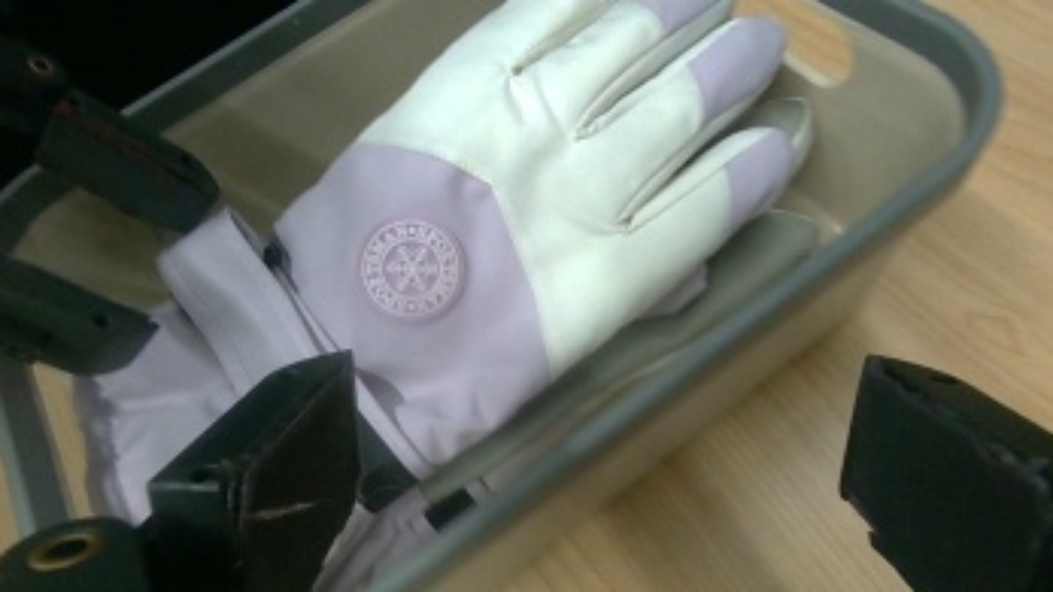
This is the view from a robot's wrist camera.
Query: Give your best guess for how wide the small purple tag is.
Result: About 28 mm
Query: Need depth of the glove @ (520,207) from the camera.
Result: About 187 mm
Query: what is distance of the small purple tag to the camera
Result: About 186 mm
